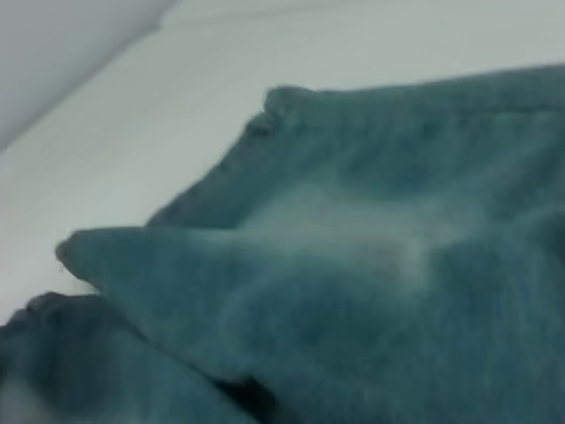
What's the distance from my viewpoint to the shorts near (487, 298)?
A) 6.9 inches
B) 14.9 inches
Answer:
B
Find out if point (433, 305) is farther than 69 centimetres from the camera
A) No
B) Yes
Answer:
A
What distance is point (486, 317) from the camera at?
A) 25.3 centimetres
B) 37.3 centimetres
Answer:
B
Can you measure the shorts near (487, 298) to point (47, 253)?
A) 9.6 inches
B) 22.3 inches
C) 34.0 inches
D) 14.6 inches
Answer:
D
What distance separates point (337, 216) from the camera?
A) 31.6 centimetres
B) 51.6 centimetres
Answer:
B
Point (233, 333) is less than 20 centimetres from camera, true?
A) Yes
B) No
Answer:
B
